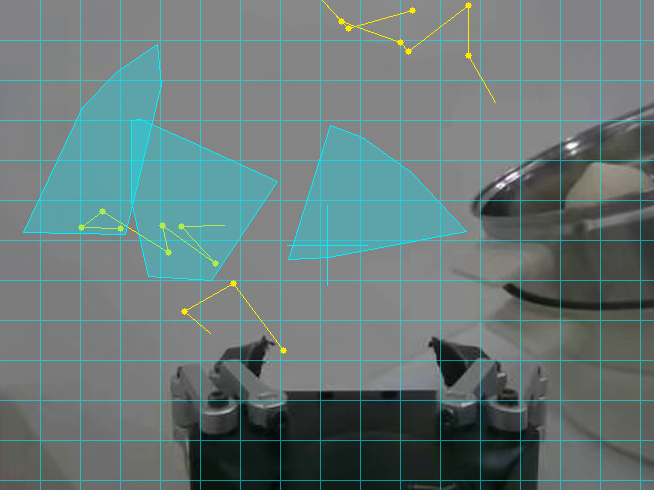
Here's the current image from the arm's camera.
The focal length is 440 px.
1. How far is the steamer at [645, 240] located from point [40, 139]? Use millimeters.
668 millimeters
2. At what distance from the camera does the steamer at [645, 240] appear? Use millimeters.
251 millimeters or so.
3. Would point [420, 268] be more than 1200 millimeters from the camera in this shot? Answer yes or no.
No
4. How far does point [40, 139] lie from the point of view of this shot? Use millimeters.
It's roughly 579 millimeters from the lens.
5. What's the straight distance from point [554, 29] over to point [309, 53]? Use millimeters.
Close to 358 millimeters.
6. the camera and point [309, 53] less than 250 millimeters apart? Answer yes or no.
No
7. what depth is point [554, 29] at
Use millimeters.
The camera is 628 millimeters from point [554, 29].
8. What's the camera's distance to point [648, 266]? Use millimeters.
It's roughly 255 millimeters from the lens.
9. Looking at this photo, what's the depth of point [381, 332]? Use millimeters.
The camera is 679 millimeters from point [381, 332].
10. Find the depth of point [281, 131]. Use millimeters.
I'd say 610 millimeters.
